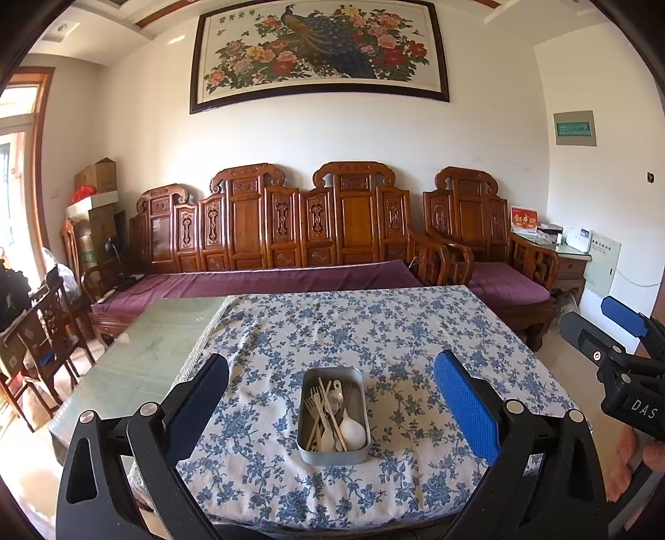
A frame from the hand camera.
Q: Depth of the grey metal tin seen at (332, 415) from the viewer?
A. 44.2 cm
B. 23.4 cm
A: A
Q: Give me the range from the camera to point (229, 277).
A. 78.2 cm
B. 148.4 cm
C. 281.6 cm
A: B
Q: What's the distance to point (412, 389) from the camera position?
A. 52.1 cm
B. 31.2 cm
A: A
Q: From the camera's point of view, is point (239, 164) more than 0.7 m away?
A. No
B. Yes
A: B
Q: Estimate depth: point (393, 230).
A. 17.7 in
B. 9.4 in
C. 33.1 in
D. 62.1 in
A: D
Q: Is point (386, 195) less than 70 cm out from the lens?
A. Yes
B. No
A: B
